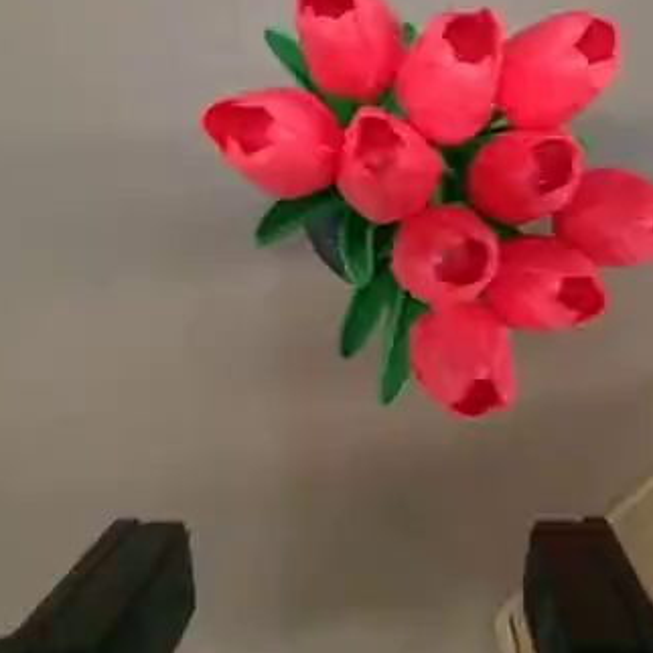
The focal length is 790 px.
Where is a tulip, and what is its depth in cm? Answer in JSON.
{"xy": [560, 59], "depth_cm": 23.8}
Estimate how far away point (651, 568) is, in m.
0.551
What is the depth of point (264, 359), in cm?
59.5
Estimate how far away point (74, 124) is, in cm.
55.2
